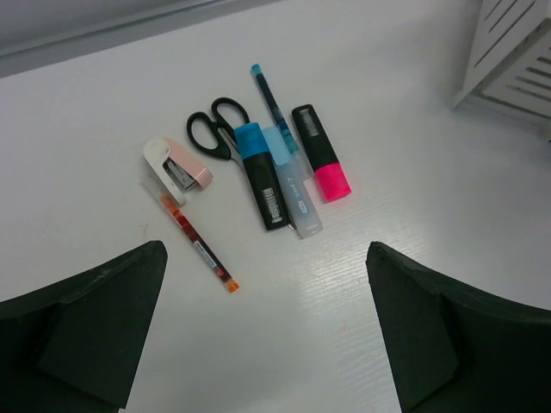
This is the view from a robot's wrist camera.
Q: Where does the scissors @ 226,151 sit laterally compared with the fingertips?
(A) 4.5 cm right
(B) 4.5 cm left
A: B
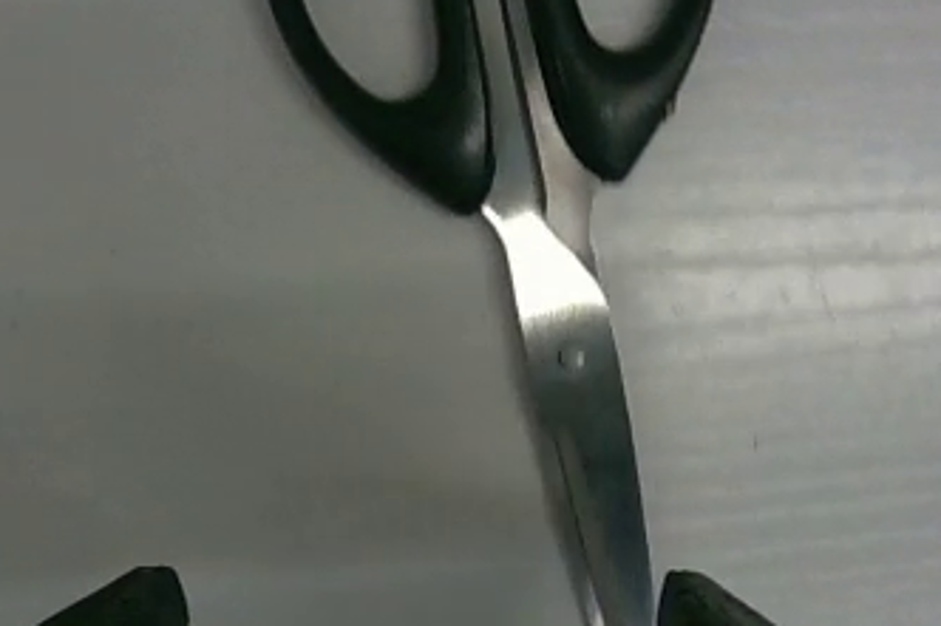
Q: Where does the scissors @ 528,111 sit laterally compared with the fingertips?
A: 1.6 cm right
